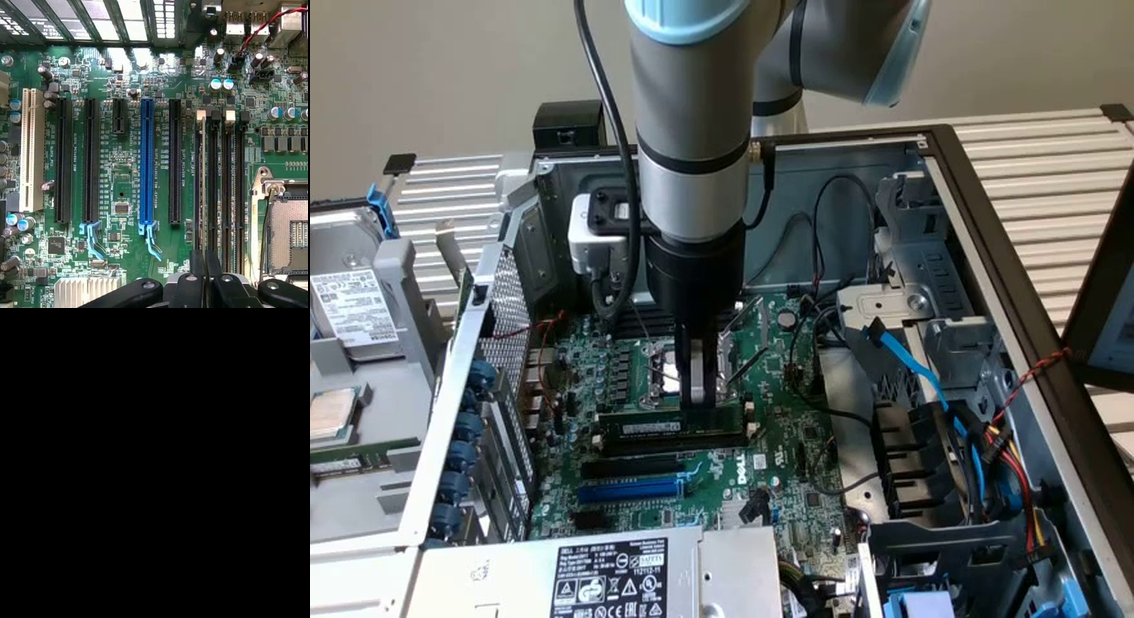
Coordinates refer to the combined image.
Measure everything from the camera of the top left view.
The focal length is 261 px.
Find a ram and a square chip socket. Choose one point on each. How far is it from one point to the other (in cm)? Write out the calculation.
Ram: pixel (201, 199), depth: about 19.5 cm
Square chip socket: pixel (301, 235), depth: about 19.8 cm
Difference in the image plane: about 8.2 cm
Depth difference = 19.8 - 19.5 = 0.3 cm
Straight-line distance = sqrt(difference in the image plane^2 + depth difference^2) = sqrt(8.2^2 + 0.3^2) = 8.2 cm
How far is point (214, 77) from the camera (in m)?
0.201
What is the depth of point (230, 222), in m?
0.196
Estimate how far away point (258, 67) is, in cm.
20.1
